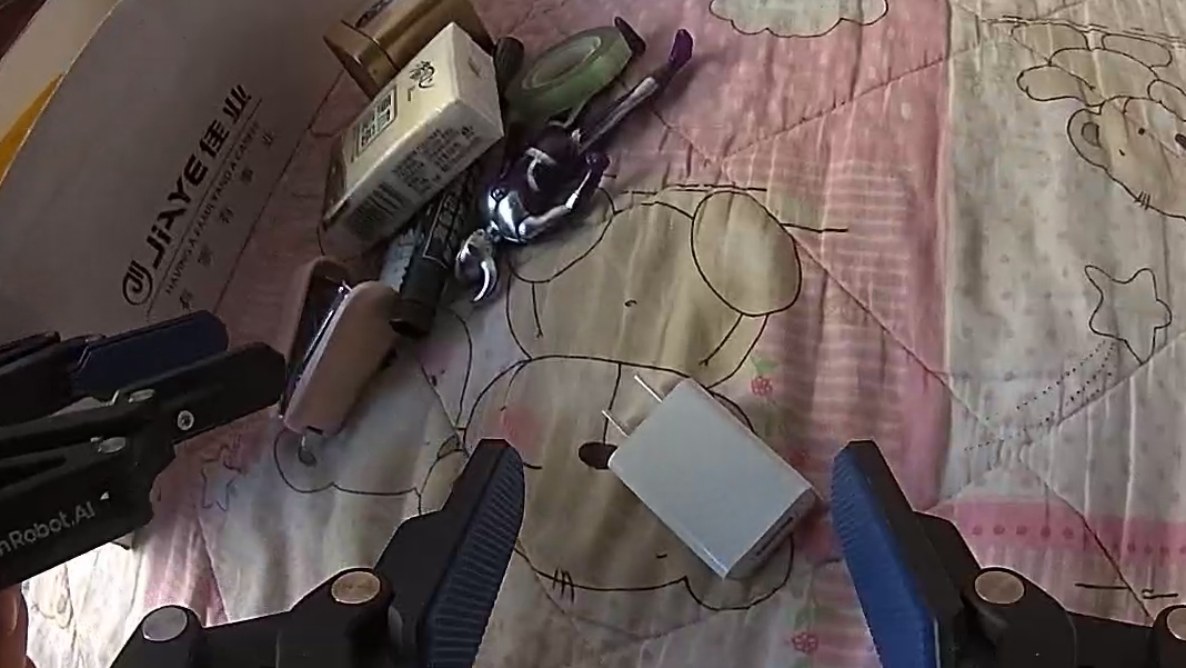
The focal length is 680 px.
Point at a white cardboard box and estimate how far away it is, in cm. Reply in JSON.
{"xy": [99, 192], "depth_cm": 19.0}
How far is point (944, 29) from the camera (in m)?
0.226
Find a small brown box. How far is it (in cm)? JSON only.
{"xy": [377, 42], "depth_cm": 23.4}
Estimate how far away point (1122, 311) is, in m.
0.162
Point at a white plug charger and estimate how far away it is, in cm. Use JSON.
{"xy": [710, 478], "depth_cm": 15.4}
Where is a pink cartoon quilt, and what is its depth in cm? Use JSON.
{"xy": [1111, 147], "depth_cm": 18.6}
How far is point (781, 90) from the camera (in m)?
0.229
